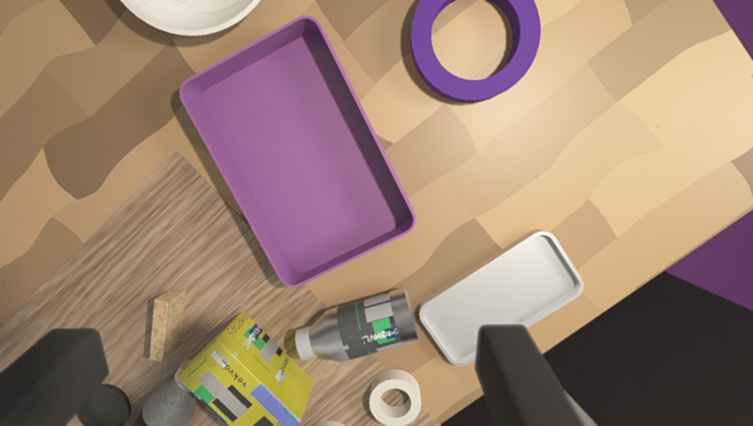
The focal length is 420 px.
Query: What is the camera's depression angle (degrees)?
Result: About 81 degrees.
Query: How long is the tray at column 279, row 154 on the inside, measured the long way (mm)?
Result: About 199 mm.
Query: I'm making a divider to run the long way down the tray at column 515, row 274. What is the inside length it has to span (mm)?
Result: About 144 mm.
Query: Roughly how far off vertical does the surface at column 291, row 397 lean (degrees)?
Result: About 0 degrees.
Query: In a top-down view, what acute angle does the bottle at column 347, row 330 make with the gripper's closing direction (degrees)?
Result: About 17 degrees.
